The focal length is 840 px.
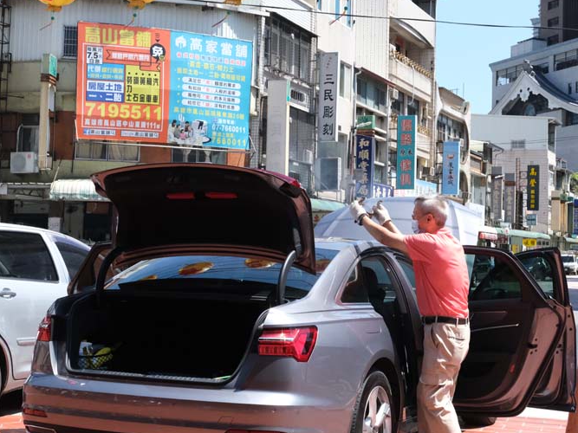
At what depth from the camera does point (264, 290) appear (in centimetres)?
520

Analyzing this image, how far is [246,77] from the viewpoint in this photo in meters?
26.6

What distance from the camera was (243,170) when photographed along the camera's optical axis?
478 cm

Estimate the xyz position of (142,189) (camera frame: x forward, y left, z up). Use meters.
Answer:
(5.23, 0.91, 0.17)

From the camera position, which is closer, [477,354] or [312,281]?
[312,281]

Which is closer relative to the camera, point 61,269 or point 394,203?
point 61,269

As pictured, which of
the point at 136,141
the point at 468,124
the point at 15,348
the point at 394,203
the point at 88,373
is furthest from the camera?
the point at 468,124

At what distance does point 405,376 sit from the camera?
528cm

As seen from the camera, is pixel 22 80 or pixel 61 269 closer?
pixel 61 269

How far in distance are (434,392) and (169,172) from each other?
2.07m

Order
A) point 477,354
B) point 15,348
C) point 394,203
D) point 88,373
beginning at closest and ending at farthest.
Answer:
point 88,373 → point 477,354 → point 15,348 → point 394,203

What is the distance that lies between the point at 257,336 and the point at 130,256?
5.21ft

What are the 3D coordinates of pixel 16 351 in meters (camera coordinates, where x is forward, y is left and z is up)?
(7.15, 2.29, -1.13)

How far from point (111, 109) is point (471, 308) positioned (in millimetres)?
21016

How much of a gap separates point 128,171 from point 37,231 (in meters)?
3.10

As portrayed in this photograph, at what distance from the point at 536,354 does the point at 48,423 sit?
10.4ft

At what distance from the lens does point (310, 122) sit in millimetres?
30976

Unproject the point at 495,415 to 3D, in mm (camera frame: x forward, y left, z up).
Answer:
(5533, -1371, -1321)

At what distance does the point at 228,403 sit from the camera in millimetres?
4172

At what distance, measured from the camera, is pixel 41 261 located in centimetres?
782

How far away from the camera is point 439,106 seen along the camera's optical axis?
47925 mm

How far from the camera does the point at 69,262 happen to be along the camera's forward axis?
8.19m

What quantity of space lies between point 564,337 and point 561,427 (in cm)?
180
